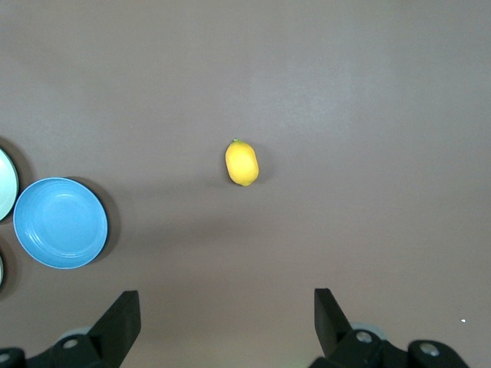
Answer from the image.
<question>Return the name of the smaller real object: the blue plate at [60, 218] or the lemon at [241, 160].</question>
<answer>lemon</answer>
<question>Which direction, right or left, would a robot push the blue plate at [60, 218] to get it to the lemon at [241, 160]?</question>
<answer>right</answer>
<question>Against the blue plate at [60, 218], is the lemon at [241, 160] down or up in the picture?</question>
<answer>up</answer>
